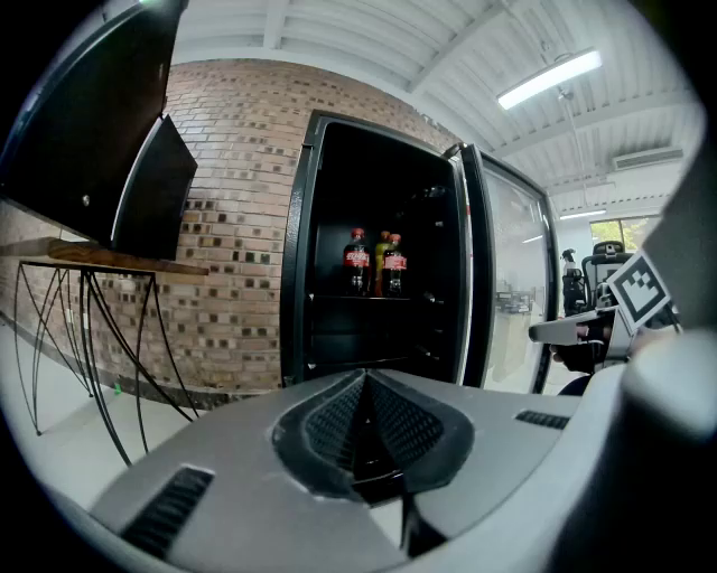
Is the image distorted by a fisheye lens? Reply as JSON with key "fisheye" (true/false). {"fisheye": true}
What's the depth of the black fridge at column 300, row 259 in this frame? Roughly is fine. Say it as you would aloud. two hundred forty millimetres
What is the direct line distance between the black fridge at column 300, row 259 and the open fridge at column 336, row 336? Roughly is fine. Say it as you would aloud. three hundred ninety-seven millimetres
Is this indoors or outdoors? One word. Indoors
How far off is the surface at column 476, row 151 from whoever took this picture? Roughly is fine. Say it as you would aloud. two hundred eighty-five millimetres
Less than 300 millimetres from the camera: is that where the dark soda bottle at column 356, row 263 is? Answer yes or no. no
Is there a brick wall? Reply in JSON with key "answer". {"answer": "yes"}
